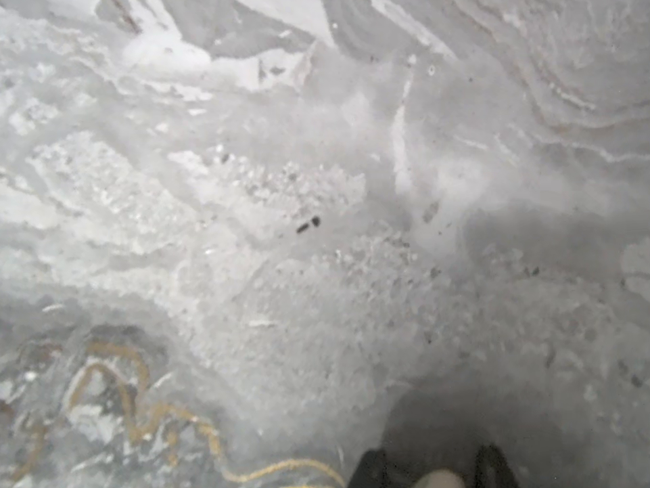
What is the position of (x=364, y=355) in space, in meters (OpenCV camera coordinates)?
(0.010, 0.023, 0.102)

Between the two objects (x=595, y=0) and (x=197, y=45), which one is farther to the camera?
(x=197, y=45)

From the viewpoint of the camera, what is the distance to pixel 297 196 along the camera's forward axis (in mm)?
109

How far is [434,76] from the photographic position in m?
0.101

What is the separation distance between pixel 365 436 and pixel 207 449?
3.5 cm

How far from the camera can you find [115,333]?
11.9 cm

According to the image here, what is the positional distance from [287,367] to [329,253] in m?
0.025

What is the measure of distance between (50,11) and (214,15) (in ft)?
0.137

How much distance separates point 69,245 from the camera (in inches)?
4.86

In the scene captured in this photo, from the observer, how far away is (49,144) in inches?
4.98

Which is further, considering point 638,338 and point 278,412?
point 278,412

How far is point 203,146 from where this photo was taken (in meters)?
0.116

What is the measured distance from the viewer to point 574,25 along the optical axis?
0.302ft

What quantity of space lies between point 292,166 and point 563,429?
0.267ft

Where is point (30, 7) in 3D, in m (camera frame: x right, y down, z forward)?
(-0.070, -0.055, 0.130)

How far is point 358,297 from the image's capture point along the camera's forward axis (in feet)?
0.340

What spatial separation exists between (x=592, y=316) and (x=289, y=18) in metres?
0.095

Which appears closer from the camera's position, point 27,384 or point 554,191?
point 554,191

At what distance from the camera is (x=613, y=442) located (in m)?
0.086

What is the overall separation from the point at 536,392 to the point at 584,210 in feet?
0.127

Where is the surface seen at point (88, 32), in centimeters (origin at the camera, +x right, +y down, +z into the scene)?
(-5.5, -4.9, 12.5)
